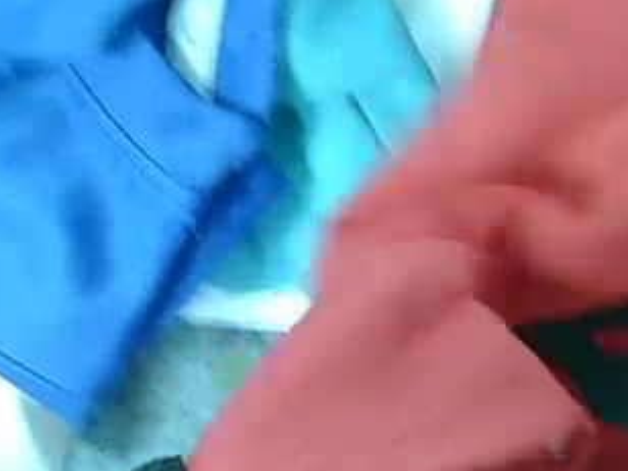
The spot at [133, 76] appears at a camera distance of 21.4 centimeters.
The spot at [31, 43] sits 21.2 centimeters from the camera.
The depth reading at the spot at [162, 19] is 22.0 centimeters.
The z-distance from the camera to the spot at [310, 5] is 22.6 centimeters.
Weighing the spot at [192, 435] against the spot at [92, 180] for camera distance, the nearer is the spot at [92, 180].
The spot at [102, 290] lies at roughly 21.2 centimeters from the camera.
